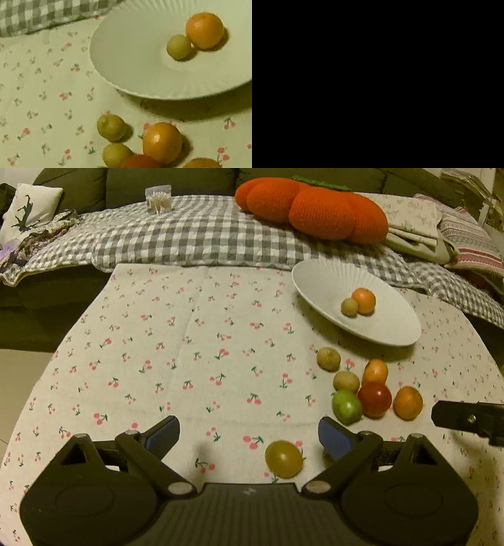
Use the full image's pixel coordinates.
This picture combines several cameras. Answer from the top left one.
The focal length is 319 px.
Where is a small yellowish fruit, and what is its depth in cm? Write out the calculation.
Position in the image: (179, 47)
Edge pixels: (170, 38), (189, 57)
Span in the image = sqrt((189 - 170)**2 + (57 - 38)**2) = 27 px
True span ~ 2.9 cm
Depth = focal length * true span / span in the image = 319 * 2.9 / 27 = 34.3 cm
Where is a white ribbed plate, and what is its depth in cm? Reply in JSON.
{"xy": [125, 58], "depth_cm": 33.0}
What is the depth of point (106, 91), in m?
0.334
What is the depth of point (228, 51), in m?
0.329
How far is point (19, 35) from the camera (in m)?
0.481
